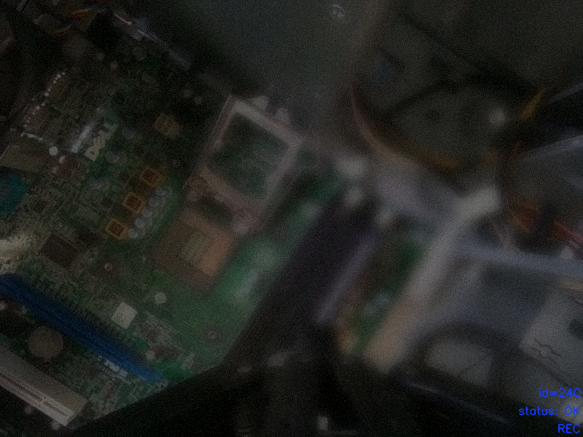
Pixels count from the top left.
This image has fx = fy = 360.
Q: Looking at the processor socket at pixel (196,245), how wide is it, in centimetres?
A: 4.0 cm.
